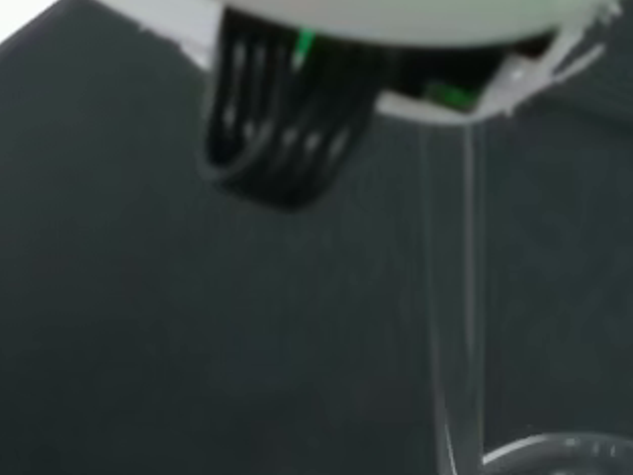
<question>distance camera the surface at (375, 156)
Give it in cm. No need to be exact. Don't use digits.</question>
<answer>Forty-nine centimetres.</answer>
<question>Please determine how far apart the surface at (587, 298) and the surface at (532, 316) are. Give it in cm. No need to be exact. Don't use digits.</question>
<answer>Two centimetres.</answer>
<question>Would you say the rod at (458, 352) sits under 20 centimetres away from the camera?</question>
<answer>No.</answer>
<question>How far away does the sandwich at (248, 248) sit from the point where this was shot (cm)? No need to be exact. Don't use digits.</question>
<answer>Not in frame.</answer>
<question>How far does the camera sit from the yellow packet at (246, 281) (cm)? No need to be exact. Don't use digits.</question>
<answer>Not in view.</answer>
